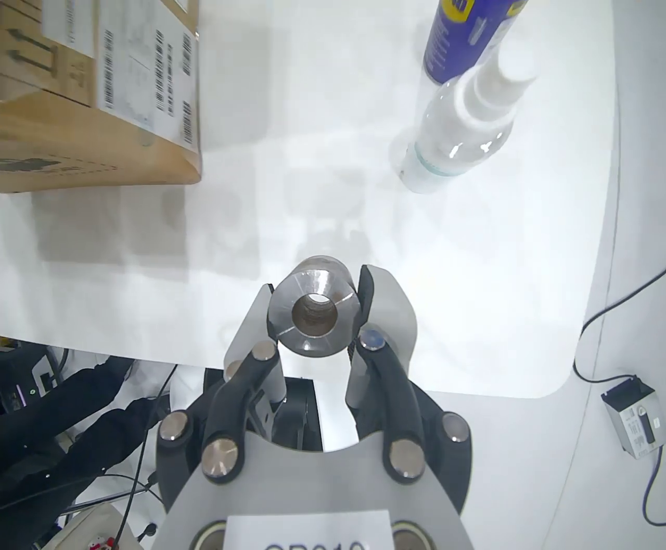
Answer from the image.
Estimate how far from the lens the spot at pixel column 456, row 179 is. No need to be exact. 0.20 m
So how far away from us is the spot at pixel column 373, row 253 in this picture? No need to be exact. 0.23 m
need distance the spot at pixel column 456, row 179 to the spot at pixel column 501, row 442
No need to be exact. 1.01 m
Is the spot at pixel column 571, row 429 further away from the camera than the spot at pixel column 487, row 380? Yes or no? Yes
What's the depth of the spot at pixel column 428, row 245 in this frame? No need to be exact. 0.22 m
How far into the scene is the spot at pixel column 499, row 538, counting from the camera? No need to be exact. 0.89 m
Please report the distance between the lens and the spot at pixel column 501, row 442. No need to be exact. 0.81 m
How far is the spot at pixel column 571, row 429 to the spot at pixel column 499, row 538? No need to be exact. 0.58 m
